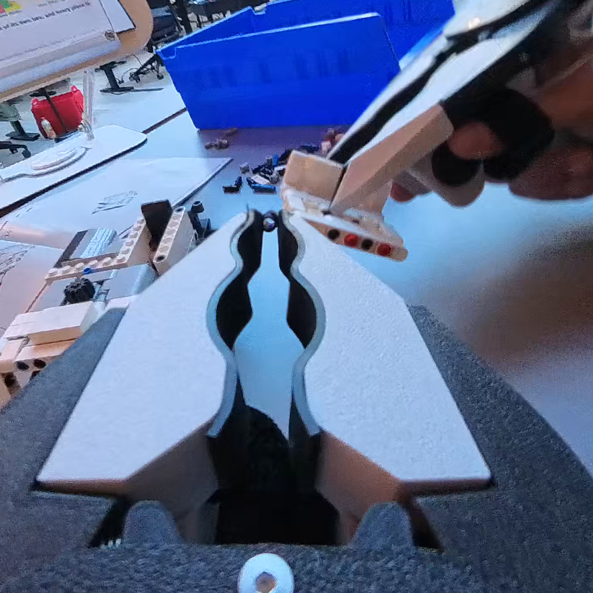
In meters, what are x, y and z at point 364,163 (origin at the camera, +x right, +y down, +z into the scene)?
(0.031, -0.062, 0.207)

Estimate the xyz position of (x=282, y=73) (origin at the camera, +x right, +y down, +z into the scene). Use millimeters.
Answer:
(-14, -237, 466)

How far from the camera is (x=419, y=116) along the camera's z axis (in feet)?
0.642

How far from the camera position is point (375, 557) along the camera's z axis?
5.5 cm

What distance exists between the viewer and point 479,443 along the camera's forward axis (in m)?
0.072

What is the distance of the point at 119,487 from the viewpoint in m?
0.064

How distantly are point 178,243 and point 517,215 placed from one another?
21.2cm

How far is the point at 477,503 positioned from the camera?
0.065m

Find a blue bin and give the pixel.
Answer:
(289, 71)

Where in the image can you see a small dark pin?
[270, 223]

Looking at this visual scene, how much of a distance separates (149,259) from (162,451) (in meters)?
0.207

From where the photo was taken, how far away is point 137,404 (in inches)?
2.95

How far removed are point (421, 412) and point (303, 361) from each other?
2.2 centimetres

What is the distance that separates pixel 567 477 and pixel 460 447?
0.014 meters

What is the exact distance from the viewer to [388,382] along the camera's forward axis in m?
0.082

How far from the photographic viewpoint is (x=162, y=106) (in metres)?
0.724
